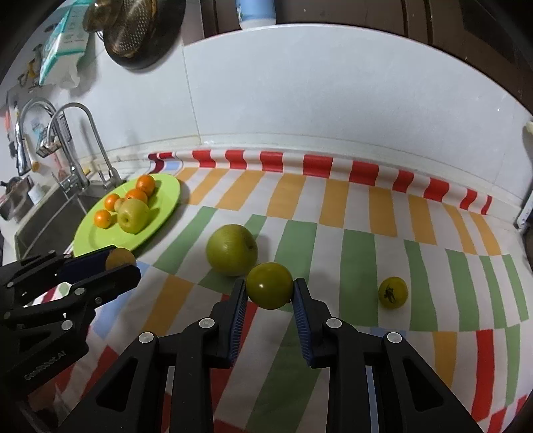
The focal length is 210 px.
**Question:** Which way, right or left, is the wrong direction to pan the camera to centre the small yellow-green fruit near <393, 292>?
**Answer:** Left.

**Question:** Starting at the small yellow-green fruit near <393, 292> and applying the offset to the small green fruit near <269, 285> twice, on which side of the small green fruit near <269, 285> do you land, right or left?
**Answer:** Left.

